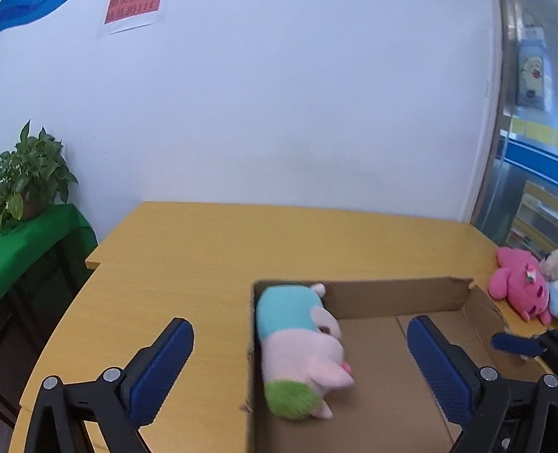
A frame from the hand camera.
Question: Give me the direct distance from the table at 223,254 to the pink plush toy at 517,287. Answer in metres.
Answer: Roughly 0.743 m in a straight line.

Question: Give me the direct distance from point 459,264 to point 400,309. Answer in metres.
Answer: Roughly 0.369 m in a straight line.

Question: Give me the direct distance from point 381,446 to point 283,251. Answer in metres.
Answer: Roughly 0.479 m in a straight line.

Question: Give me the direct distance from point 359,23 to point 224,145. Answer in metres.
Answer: Roughly 0.620 m in a straight line.

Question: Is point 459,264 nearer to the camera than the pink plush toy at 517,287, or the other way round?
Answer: The pink plush toy at 517,287 is in front.

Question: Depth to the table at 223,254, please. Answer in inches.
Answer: 23.5 in from the camera.

